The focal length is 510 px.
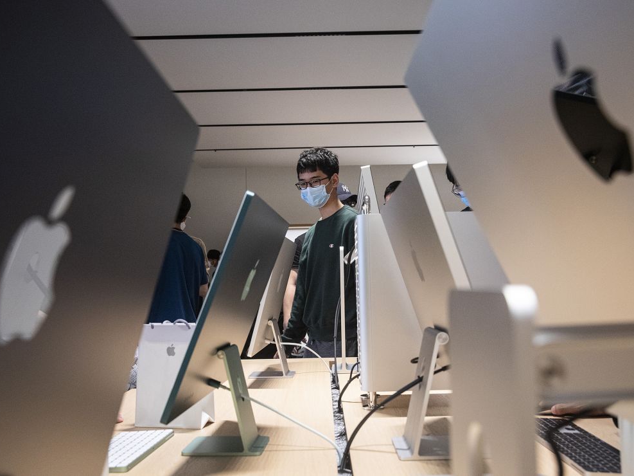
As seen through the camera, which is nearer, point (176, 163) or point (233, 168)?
point (176, 163)

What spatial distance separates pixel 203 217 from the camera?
6.44 m

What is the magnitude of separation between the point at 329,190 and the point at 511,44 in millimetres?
1979

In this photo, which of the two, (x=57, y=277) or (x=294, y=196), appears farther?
(x=294, y=196)

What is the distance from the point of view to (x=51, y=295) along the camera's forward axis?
399mm

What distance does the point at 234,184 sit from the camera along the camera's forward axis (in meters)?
6.47

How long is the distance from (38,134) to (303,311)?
73.5 inches

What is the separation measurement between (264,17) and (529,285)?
294 cm

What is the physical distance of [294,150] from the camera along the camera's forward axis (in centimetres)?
567

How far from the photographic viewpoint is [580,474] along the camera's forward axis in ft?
2.53

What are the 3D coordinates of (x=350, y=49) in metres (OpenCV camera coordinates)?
(0.23, -1.27, 3.46)

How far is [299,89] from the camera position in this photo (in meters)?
4.09

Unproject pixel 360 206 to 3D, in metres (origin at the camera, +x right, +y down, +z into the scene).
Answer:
(0.17, -0.12, 2.02)

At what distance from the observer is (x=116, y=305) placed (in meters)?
0.53

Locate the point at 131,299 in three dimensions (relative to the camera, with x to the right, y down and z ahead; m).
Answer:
(-0.20, 0.07, 0.57)

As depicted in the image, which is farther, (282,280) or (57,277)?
(282,280)

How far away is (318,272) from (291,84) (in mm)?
2328

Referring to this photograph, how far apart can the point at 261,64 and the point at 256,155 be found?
2.33m

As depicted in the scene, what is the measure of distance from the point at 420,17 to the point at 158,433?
2831 mm

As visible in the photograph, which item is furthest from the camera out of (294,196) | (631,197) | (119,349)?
(294,196)

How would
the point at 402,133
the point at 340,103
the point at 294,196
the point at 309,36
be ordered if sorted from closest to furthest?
the point at 309,36
the point at 340,103
the point at 402,133
the point at 294,196

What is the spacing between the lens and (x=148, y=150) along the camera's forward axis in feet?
1.71

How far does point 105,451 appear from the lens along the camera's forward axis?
553 mm
